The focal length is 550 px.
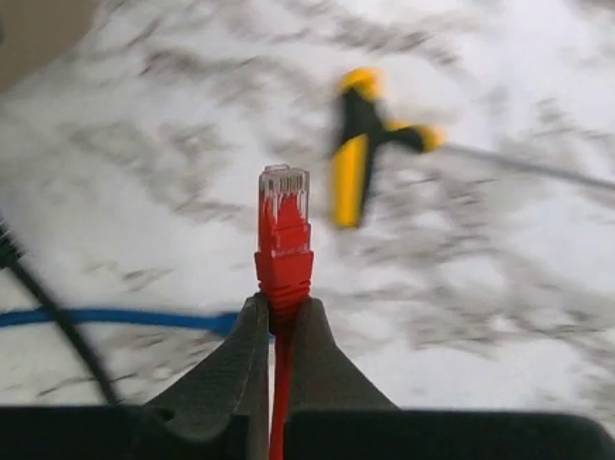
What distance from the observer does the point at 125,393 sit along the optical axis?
223 millimetres

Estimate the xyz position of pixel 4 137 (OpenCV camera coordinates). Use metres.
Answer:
(-0.123, -0.038, 0.224)

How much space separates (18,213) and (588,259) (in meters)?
0.29

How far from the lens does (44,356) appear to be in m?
0.22

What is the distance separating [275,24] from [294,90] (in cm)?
3.4

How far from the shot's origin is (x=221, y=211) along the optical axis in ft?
0.81

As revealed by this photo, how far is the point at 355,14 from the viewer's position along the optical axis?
28.5 centimetres

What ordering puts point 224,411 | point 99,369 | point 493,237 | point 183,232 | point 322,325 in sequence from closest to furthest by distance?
point 224,411 → point 322,325 → point 99,369 → point 183,232 → point 493,237

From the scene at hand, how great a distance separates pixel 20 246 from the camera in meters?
0.22

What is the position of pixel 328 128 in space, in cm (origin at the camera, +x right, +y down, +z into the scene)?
(1.0, -4.9, 27.0)

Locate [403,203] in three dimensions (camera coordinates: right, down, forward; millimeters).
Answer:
(48, -13, 277)

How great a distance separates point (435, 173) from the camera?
28.6 cm

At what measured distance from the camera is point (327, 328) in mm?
120

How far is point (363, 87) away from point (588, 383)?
20.1 centimetres

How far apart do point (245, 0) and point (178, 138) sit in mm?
78

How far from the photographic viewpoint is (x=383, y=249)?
27.0 cm

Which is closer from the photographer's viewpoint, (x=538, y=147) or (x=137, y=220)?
(x=137, y=220)

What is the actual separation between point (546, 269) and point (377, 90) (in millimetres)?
136

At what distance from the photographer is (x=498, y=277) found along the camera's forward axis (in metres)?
0.29

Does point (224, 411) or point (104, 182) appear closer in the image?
point (224, 411)

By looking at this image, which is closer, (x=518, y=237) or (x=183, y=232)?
(x=183, y=232)

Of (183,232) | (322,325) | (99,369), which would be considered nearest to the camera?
(322,325)

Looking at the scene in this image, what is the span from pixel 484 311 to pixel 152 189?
175 millimetres
